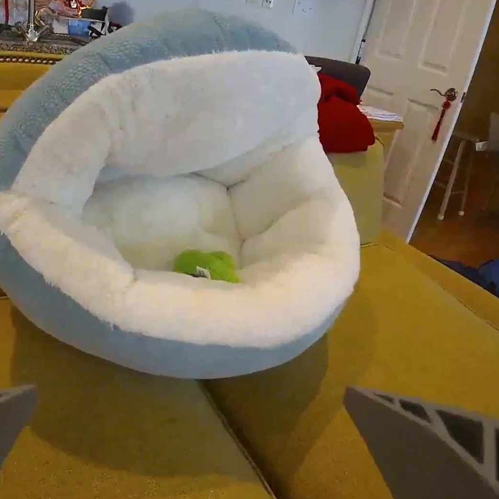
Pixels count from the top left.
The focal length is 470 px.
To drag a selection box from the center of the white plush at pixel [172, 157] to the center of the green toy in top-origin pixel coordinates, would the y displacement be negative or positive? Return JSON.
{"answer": "positive"}
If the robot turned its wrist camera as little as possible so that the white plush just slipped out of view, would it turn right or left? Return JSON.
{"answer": "right"}
